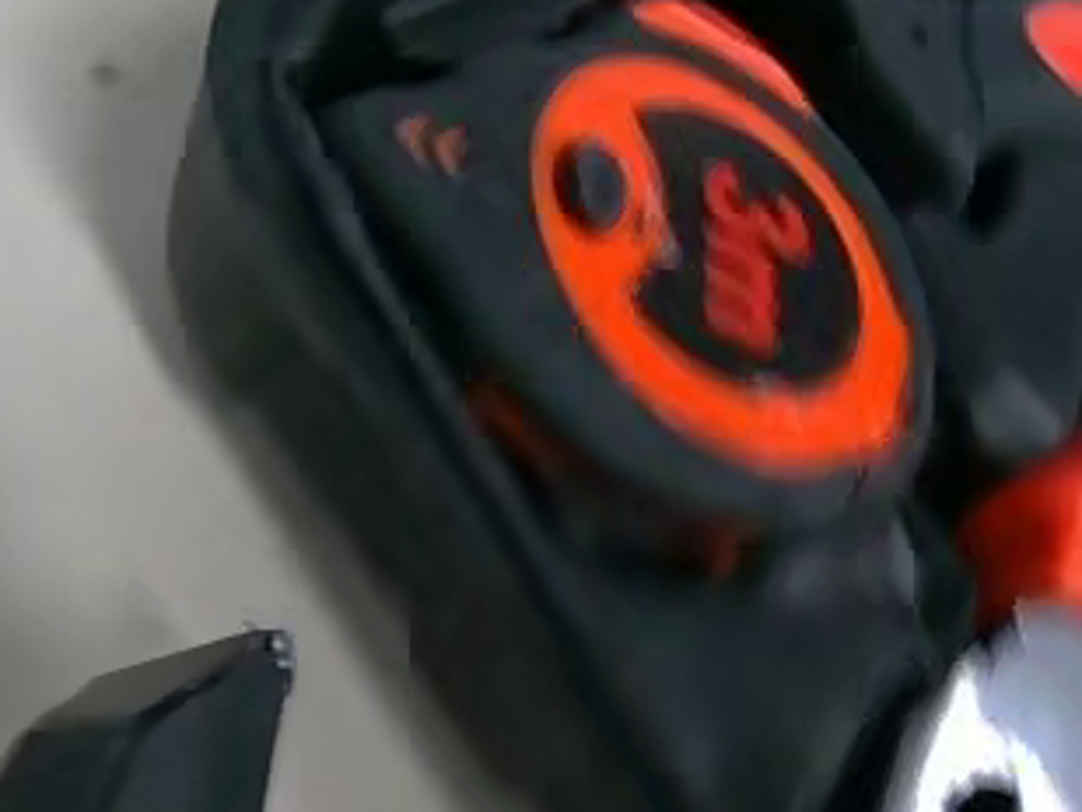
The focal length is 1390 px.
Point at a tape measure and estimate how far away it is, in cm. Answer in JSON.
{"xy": [660, 264], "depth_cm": 13.4}
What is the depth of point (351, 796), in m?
0.123
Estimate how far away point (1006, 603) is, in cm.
15.1
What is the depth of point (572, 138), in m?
0.133
